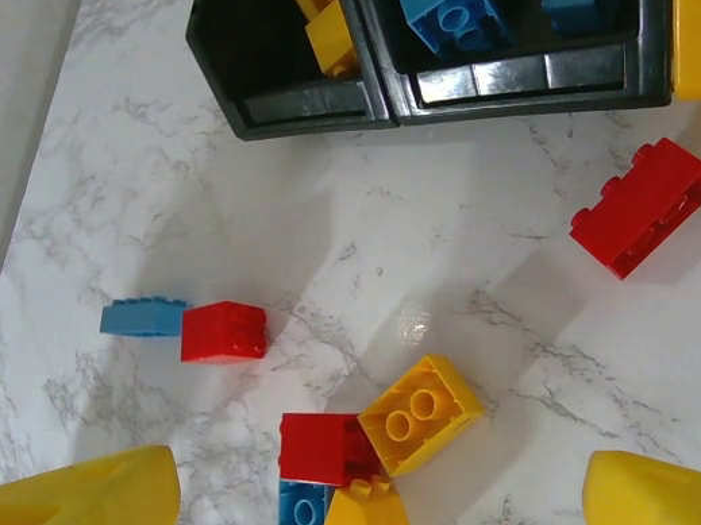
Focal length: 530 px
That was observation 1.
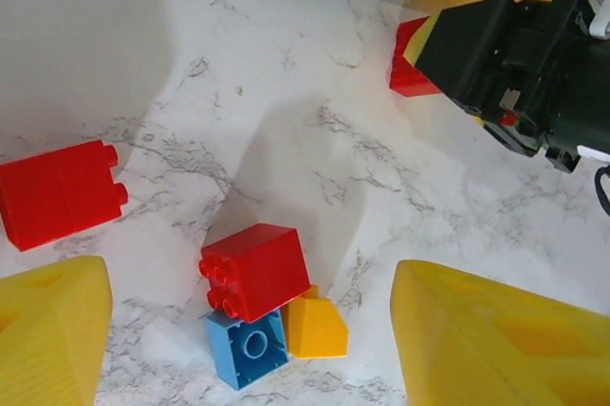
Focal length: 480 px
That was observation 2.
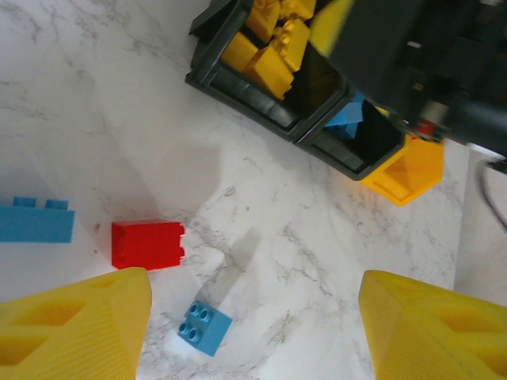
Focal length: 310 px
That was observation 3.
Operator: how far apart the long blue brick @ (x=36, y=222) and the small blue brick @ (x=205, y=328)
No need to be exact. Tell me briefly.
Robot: My estimate is 14 centimeters.
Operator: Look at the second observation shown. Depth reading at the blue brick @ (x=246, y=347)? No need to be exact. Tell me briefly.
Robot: The blue brick @ (x=246, y=347) sits about 23 centimeters away.
